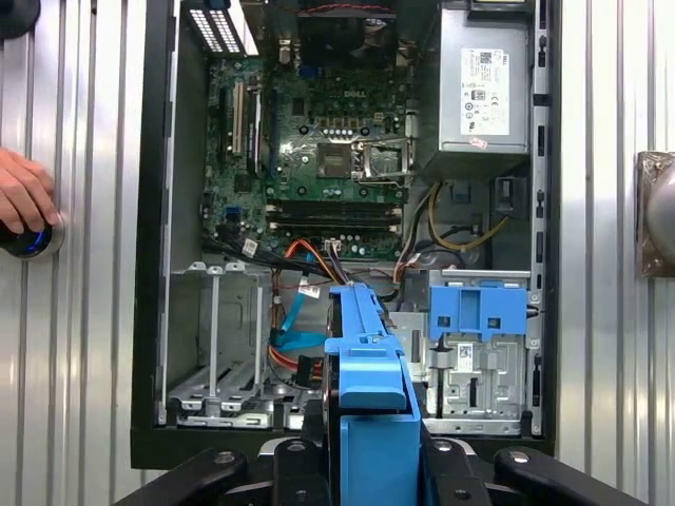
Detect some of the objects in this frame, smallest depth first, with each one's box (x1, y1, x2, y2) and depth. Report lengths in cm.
- gray round object: [647, 164, 675, 265]; 49.6 cm
- green motherboard: [202, 58, 409, 260]; 50.7 cm
- gray round object: [34, 214, 65, 259]; 52.0 cm

